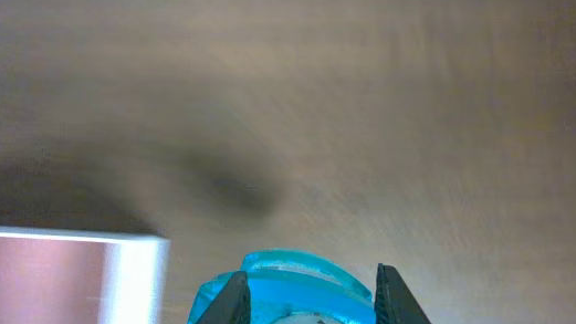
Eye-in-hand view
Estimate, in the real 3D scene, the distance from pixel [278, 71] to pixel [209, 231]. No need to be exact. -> 6 in
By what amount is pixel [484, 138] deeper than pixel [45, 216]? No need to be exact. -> 2 in
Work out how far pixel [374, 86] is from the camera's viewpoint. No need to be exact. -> 13 in
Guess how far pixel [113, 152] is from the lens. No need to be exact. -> 12 in
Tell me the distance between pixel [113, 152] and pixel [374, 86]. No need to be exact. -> 9 in
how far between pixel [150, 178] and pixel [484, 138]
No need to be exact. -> 12 in
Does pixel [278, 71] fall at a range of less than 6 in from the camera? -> No
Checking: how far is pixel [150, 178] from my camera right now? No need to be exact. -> 12 in
